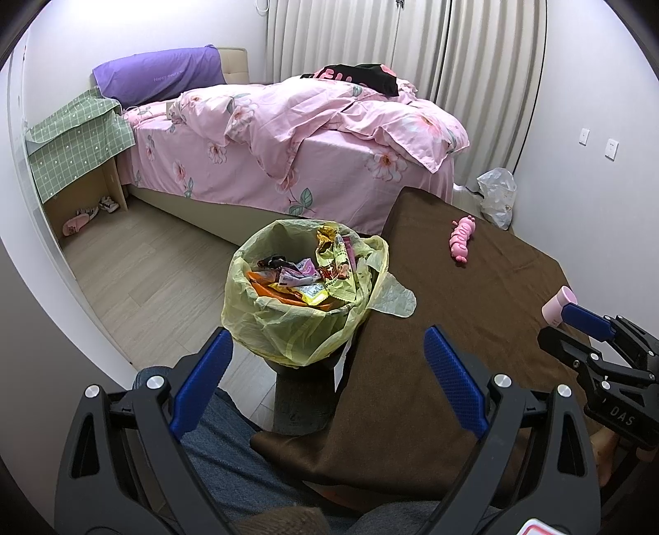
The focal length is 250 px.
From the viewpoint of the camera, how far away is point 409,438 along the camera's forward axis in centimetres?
19.0

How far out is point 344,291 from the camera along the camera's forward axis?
0.344 m

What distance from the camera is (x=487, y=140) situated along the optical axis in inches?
68.00

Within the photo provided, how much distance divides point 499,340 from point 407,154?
0.450 metres

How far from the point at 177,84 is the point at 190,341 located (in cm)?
185.6

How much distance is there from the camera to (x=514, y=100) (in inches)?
53.90

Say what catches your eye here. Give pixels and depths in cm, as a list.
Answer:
- yellow bag (288, 325): 30.8 cm
- pink caterpillar toy (461, 243): 40.8 cm
- brown-covered table (473, 296): 34.6 cm
- white plastic bag (496, 198): 152.3 cm

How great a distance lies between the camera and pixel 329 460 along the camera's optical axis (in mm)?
171

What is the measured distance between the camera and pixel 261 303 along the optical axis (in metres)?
0.310

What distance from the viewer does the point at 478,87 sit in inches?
57.97

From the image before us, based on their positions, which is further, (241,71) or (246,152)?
(241,71)

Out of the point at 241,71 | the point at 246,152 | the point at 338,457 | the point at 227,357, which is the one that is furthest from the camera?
the point at 241,71

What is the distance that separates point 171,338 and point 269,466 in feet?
2.392

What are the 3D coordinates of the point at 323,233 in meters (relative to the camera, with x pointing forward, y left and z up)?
(0.426, 0.004, 0.049)

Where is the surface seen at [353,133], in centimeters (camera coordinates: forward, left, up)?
(64.2, -7.6, 36.2)

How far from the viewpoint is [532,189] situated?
1.318 metres

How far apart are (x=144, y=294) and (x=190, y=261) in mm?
267
